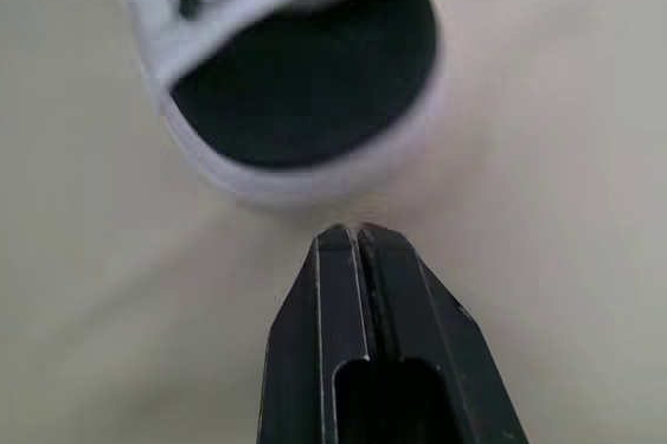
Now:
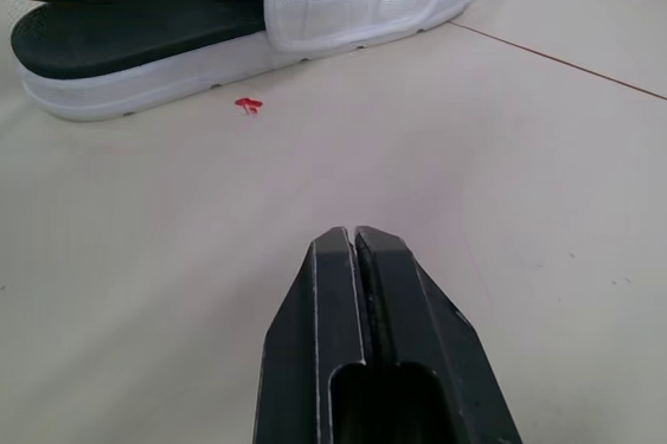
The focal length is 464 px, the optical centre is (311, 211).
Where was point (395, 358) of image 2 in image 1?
on the gripper
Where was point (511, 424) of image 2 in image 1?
on the gripper
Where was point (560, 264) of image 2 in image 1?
out of view
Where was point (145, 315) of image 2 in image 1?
[226, 234]
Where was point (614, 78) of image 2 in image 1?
out of view
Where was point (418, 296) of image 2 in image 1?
on the gripper
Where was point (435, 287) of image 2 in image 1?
on the gripper
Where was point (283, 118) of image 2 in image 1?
hidden
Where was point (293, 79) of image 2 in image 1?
out of view
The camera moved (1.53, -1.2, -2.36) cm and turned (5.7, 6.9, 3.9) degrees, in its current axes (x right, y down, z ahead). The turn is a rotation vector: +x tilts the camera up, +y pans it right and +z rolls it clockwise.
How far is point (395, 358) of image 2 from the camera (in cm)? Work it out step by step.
In image 1: it moves with the camera, so can't triangulate
Estimated depth ≈ 6.1 cm
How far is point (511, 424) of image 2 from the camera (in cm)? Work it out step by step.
In image 1: it moves with the camera, so can't triangulate
Estimated depth ≈ 5.8 cm
